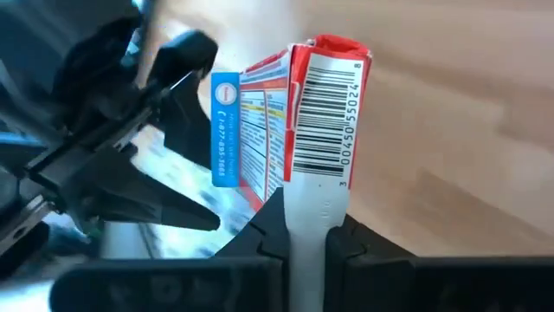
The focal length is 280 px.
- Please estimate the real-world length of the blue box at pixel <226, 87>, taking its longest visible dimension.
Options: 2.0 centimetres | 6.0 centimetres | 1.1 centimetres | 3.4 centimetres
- 6.0 centimetres
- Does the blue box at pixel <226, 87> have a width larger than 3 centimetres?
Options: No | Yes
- No
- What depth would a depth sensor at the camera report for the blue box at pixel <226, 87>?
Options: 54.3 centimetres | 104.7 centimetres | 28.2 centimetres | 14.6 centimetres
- 14.6 centimetres
